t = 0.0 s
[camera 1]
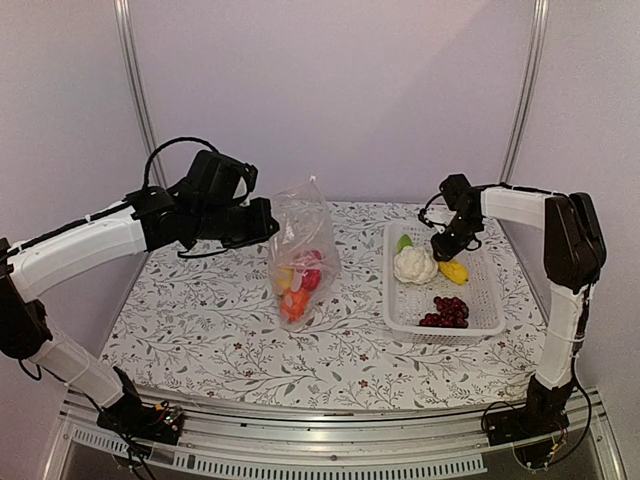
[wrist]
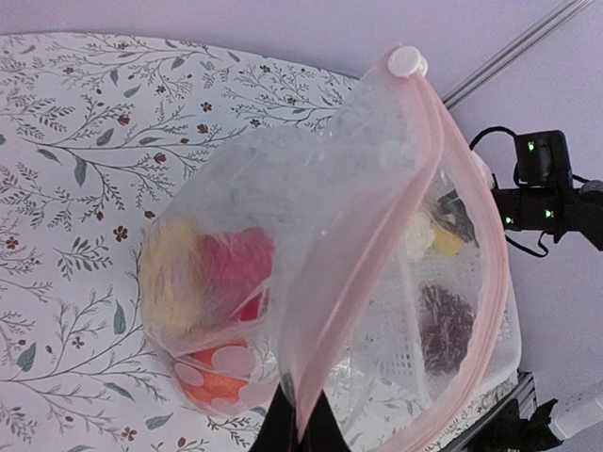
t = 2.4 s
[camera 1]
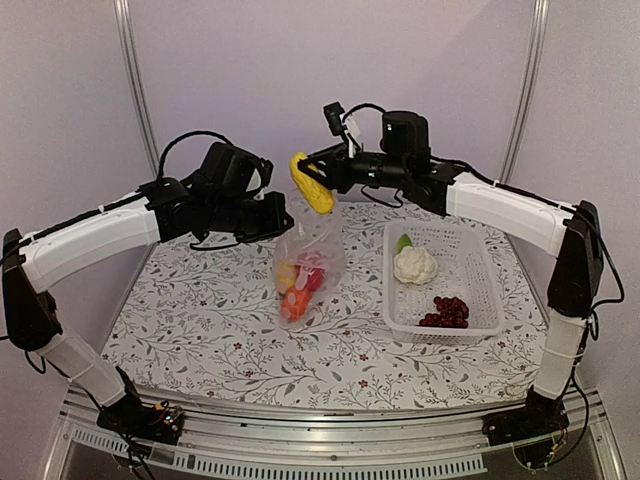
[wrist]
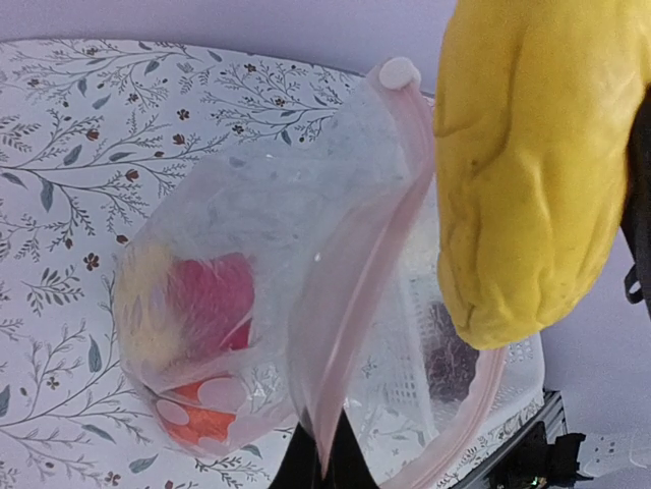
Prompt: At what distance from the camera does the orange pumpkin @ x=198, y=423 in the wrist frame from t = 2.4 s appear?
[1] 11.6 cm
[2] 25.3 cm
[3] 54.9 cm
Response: 2

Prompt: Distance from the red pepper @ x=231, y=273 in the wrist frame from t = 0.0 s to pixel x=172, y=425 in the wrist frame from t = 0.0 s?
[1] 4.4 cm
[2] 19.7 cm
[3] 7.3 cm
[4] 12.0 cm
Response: 2

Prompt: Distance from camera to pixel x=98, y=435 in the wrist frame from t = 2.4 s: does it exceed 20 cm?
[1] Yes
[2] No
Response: 1

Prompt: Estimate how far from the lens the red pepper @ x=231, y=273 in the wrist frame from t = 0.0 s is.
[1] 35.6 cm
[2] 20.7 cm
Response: 2

